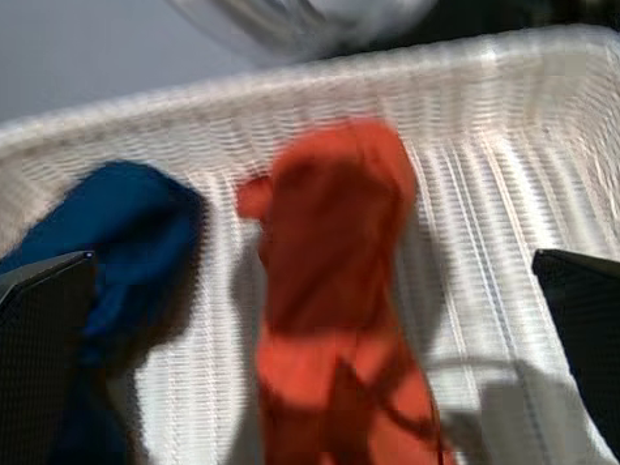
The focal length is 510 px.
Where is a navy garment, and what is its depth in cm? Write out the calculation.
Pixel: (129, 214)
Endpoints: (60, 204), (163, 307)
Apparent span = sqrt((163 - 60)**2 + (307 - 204)**2) = 146 px
Real span ~ 9.3 cm
Depth = focal length * real span / apparent span = 510 * 9.3 / 146 = 32.5 cm
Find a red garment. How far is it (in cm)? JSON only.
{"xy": [358, 460], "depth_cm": 24.9}
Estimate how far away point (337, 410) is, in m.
0.256
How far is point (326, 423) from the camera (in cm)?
25.4
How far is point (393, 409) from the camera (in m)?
0.257
